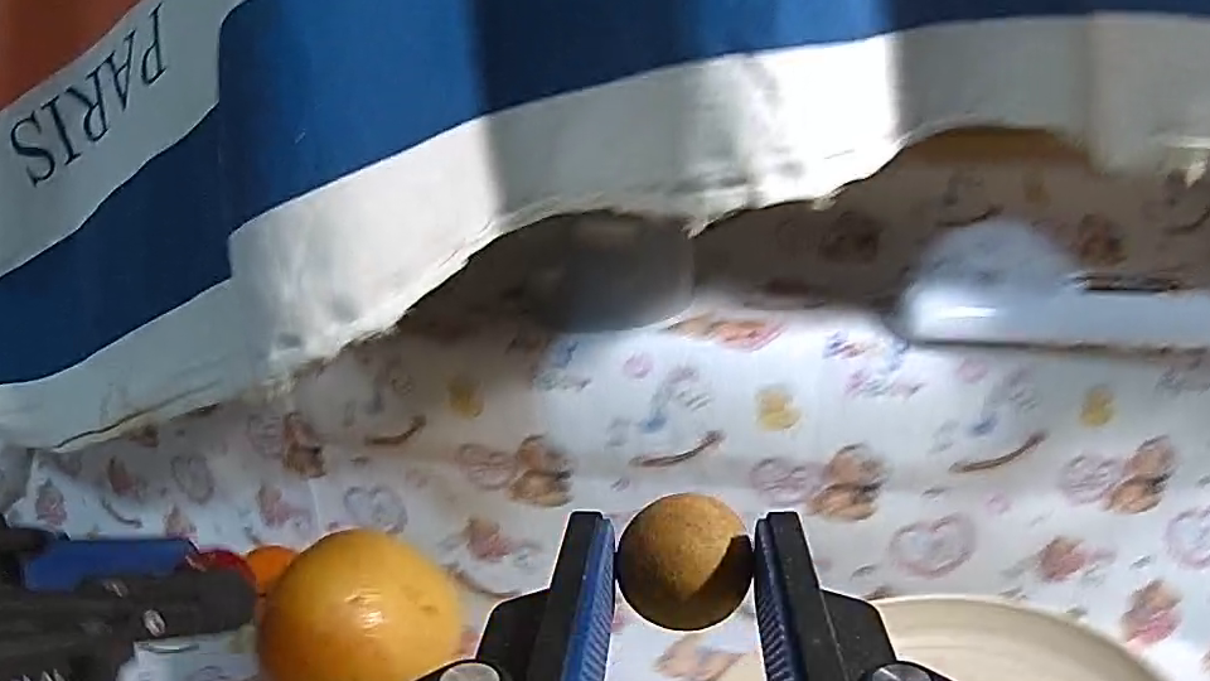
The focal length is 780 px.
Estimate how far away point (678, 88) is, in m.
0.23
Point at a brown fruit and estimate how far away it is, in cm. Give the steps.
Position in the image: (685, 558)
Endpoints: (685, 493), (685, 632)
Size in the image = 632 − 493 = 139 px
Physical size ≈ 2.3 cm
Depth = focal length × physical size ÷ size in the image = 780 × 2.3 ÷ 139 = 12.9 cm
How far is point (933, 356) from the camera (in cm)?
29.1
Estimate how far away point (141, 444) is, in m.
0.38
